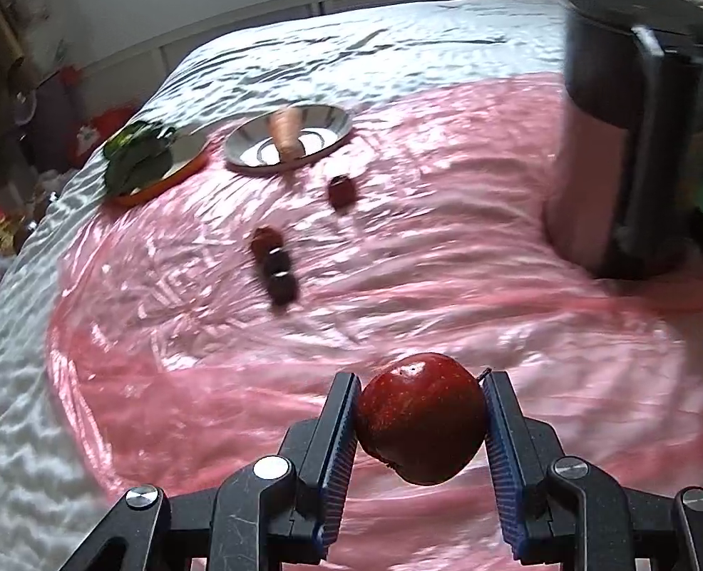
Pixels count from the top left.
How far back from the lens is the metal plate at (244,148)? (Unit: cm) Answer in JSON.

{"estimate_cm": 61.7}

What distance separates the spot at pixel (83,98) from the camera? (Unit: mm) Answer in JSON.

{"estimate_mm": 1883}

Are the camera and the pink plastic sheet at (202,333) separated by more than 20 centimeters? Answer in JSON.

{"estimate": true}

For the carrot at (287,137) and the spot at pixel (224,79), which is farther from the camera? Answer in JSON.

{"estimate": "spot at pixel (224,79)"}

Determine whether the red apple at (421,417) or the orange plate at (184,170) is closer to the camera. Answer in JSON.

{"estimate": "red apple"}

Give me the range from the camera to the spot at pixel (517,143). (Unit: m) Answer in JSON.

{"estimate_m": 0.476}

